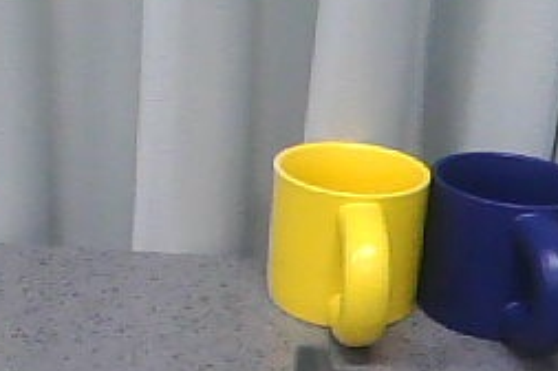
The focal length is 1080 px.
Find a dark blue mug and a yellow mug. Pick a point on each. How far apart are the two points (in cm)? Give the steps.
Dark blue mug: at (503, 228), depth ~ 57.2 cm
Yellow mug: at (347, 199), depth ~ 57.0 cm
Difference across the image ~ 8.4 cm
Depth difference = 57.2 - 57.0 = 0.2 cm
Distance = sqrt(difference across the image**2 + depth difference**2) = sqrt(8.4**2 + 0.2**2) = 8.4 cm
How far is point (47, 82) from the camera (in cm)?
66.5
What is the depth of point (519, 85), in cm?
63.9
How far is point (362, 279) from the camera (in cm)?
54.5
